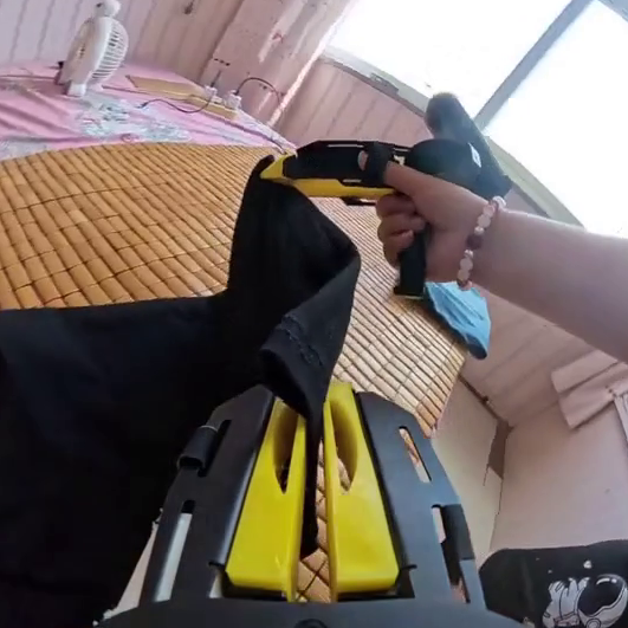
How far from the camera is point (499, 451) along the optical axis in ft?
4.667

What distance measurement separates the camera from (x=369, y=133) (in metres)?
1.394

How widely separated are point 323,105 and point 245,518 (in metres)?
1.709

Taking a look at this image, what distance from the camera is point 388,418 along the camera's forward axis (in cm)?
9.6

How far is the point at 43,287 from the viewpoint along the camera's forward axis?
0.287m

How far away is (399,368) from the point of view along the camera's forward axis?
487 millimetres

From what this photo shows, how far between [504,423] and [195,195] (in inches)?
69.36

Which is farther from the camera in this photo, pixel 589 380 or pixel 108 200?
pixel 589 380

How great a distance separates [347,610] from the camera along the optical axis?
41mm

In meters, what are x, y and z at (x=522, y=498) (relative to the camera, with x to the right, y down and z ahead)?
(0.880, 0.735, 1.077)

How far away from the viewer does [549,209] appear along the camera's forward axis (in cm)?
118.9

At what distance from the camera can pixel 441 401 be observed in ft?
1.588

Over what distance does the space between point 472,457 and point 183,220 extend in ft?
4.757

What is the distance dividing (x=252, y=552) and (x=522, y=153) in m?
1.687

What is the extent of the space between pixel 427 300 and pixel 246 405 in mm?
613

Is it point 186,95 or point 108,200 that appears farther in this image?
point 186,95

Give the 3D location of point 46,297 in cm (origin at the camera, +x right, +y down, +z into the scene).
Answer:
(-27.5, -2.9, 28.3)

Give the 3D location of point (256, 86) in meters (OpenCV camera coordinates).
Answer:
(-0.264, -1.049, 1.351)

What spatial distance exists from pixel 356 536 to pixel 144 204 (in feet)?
1.762

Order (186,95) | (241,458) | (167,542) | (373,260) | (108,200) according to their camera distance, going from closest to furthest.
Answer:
(167,542), (241,458), (108,200), (373,260), (186,95)

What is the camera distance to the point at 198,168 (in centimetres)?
62.7

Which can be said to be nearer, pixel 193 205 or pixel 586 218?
pixel 193 205

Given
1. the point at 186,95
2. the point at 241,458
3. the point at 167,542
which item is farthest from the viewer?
the point at 186,95
